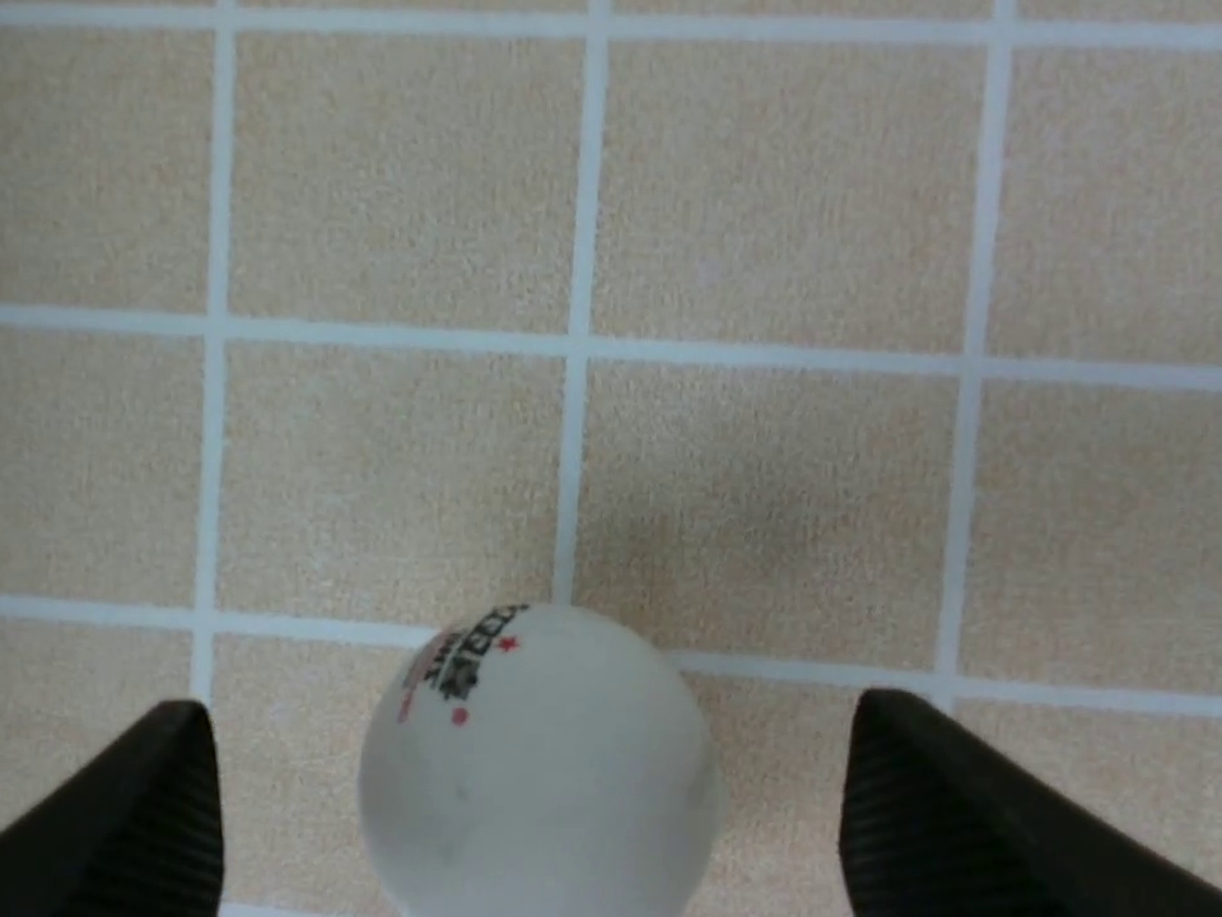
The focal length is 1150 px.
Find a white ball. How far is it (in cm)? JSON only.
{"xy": [540, 781], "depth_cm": 11.1}
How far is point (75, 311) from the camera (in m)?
0.152
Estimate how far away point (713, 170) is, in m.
0.142
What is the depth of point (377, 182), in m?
0.147
